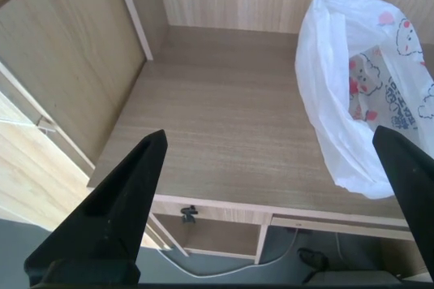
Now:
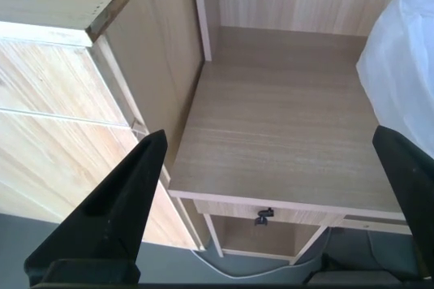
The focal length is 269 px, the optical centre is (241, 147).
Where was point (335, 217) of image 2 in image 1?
[264, 216]
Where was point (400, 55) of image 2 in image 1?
[315, 53]
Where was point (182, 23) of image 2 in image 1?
[107, 23]
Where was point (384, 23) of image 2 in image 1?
[307, 21]
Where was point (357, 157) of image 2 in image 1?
[282, 154]
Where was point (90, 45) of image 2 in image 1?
out of view
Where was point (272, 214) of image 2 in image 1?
[196, 212]
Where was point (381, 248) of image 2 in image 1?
[348, 248]
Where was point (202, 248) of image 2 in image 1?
[167, 248]
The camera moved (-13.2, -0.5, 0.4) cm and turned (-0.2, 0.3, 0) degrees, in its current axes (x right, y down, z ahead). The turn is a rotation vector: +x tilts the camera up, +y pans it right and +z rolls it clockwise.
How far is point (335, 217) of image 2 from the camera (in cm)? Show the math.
Same point in image 1: (264, 216)
Lens distortion: small
With the camera's turn undone = (264, 216) rotated by (0.2, -0.3, 0) degrees = (263, 215)
Shift in x = 263 - 335 = -72 px
Pixels from centre = 263 - 241 = 22 px
Depth = (focal length * move right - pixels from centre * move ahead) / shift = (269 * (-13.2) - 22 * 0.4) / (-72) = (-3550.8 - 8.8) / (-72) = -3559.6 / (-72) = 49.4 cm
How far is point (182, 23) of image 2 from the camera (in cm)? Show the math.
Same point in image 1: (107, 23)
Lens distortion: small
With the camera's turn undone = (107, 23) rotated by (0.2, -0.3, 0) degrees = (105, 22)
Shift in x = 105 - 182 = -77 px
Pixels from centre = 105 - 241 = -136 px
Depth = (focal length * move right - pixels from centre * move ahead) / shift = (269 * (-13.2) - (-136) * 0.4) / (-77) = (-3550.8 - (-54.4)) / (-77) = -3496.4 / (-77) = 45.4 cm
